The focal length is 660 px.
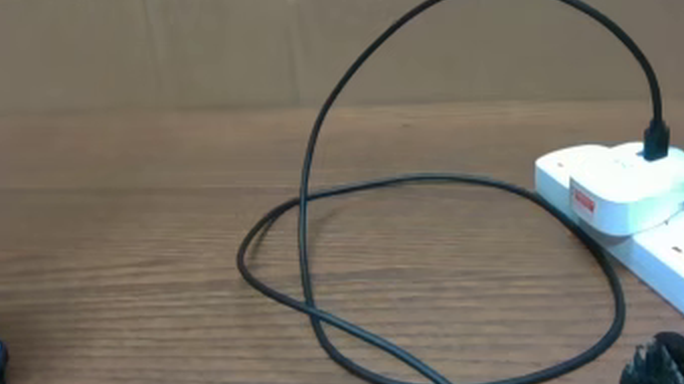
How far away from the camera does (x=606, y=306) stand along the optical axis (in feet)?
1.220

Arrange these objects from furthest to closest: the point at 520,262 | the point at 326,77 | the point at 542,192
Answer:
the point at 326,77 > the point at 542,192 > the point at 520,262

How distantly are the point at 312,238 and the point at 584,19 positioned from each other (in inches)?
12.35

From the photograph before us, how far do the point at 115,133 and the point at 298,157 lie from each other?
20.6 cm

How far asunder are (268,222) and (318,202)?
0.042 metres

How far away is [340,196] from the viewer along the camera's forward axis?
501 mm

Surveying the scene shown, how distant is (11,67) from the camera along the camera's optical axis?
695 millimetres

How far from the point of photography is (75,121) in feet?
2.239

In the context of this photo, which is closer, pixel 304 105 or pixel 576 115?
pixel 576 115

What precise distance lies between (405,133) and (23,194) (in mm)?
334

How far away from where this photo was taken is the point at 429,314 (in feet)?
1.250

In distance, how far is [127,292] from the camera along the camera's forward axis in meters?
0.424

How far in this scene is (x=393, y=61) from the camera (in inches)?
24.19

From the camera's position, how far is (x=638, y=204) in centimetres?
37.0

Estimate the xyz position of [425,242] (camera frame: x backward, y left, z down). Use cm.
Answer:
(-44.0, -5.5, 3.2)

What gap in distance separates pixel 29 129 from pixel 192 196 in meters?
0.266

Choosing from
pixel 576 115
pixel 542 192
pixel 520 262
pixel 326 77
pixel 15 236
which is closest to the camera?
pixel 520 262

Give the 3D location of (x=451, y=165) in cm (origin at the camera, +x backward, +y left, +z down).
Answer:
(-52.3, -8.7, -2.2)

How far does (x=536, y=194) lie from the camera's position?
47.4 centimetres

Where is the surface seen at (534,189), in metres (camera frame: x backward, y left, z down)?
(-0.479, -0.139, -0.002)

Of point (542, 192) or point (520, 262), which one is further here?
point (542, 192)

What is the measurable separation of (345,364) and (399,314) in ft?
0.159
